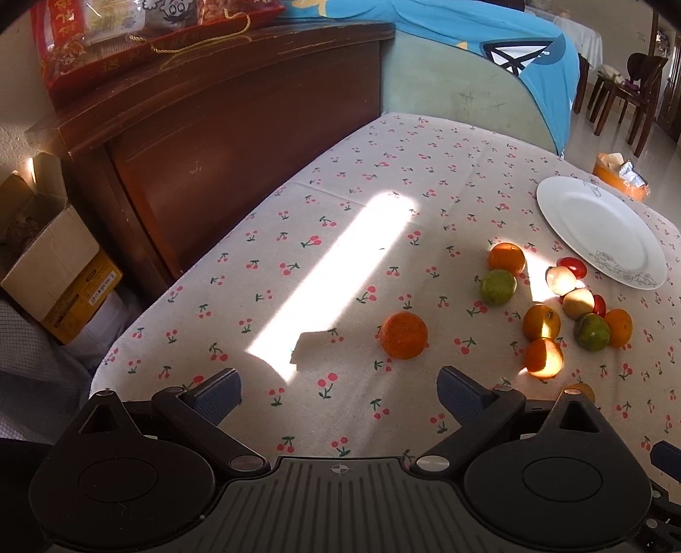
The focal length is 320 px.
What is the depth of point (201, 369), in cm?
20.8
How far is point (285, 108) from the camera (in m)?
0.30
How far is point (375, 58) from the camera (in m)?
0.40
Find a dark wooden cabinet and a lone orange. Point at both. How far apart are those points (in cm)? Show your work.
Dark wooden cabinet: pixel (238, 126), depth ≈ 26.2 cm
Lone orange: pixel (403, 335), depth ≈ 19.9 cm
Offset across the image ≈ 23.1 cm
Depth offset = 26.2 − 19.9 = 6.3 cm
Straight-line distance = √(offset across the image² + depth offset²) = √(23.1² + 6.3²) = 23.9 cm
